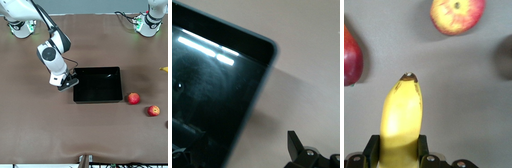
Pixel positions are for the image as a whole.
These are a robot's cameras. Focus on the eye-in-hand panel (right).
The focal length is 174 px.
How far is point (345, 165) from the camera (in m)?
0.12
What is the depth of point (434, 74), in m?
0.31
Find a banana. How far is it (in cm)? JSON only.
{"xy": [401, 119], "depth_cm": 14.8}
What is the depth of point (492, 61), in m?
0.30
